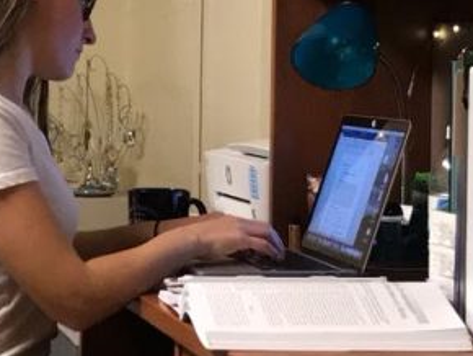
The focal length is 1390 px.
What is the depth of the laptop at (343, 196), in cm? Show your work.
Edge pixels: (371, 118), (320, 274)
Physical size ≈ 22.3 cm
Apparent size = √((371 − 320)² + (274 − 118)²) = 164 px
Depth = focal length × physical size ÷ apparent size = 1390 × 22.3 ÷ 164 = 189.0 cm
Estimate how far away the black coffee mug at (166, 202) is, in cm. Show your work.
Edge pixels: (127, 205), (204, 203)
Physical size ≈ 12.7 cm
Apparent size = √((204 − 127)² + (205 − 203)²) = 77 px
Depth = focal length × physical size ÷ apparent size = 1390 × 12.7 ÷ 77 = 229.3 cm
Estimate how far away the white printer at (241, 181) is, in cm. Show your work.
Edge pixels: (237, 143), (237, 216)
Physical size ≈ 13.2 cm
Apparent size = 216 − 143 = 73 px
Depth = focal length × physical size ÷ apparent size = 1390 × 13.2 ÷ 73 = 251.3 cm
